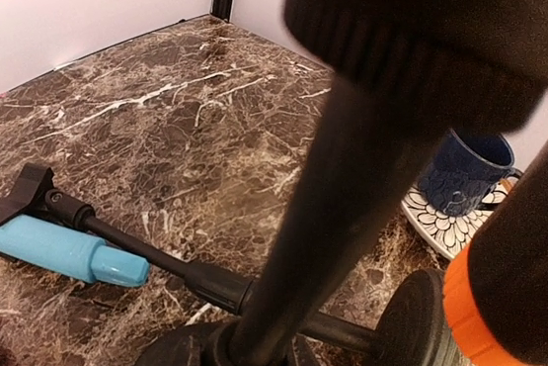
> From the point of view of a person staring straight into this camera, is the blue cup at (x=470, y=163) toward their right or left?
left
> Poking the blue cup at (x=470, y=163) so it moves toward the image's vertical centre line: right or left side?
right
